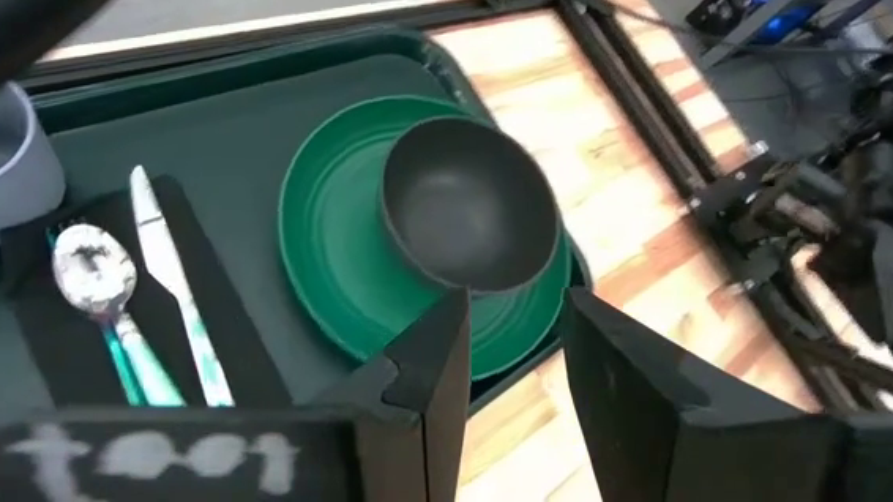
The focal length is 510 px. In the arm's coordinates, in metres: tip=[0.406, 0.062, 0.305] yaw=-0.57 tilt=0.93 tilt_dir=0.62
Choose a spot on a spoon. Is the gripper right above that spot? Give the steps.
Spoon: pixel (95, 269)
Going straight down, the gripper lands at: (292, 439)
Gap right in the image ≈ -0.144 m
Gap up in the image ≈ 0.097 m
Image right, in the arm's axes = (cos(yaw), sin(yaw)) = (cos(-0.57), sin(-0.57)) = (0.842, -0.540)
Image up, in the arm's axes = (-sin(yaw), cos(yaw)) = (0.540, 0.842)
Move = gap right × image right + gap up × image up = -0.144 × (0.842, -0.540) + 0.097 × (0.540, 0.842) = (-0.069, 0.159) m
Goal = tip + move = (0.406, 0.062) + (-0.069, 0.159) = (0.337, 0.221) m
Distance to move = √((-0.069)² + 0.159²) = 0.173 m
Lined up (within 0.02 m)? 0.173 ≥ 0.02, so no
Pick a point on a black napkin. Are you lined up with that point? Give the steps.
Black napkin: pixel (237, 327)
Going straight down, the gripper lands at: (292, 439)
Gap right in the image ≈ -0.051 m
Gap up in the image ≈ 0.074 m
Image right, in the arm's axes = (cos(yaw), sin(yaw)) = (cos(-0.57), sin(-0.57)) = (0.842, -0.540)
Image up, in the arm's axes = (-sin(yaw), cos(yaw)) = (0.540, 0.842)
Move = gap right × image right + gap up × image up = -0.051 × (0.842, -0.540) + 0.074 × (0.540, 0.842) = (-0.003, 0.090) m
Goal = tip + move = (0.406, 0.062) + (-0.003, 0.090) = (0.403, 0.152) m
Distance to move = √((-0.003)² + 0.090²) = 0.090 m
Lined up (within 0.02 m)? 0.090 ≥ 0.02, so no
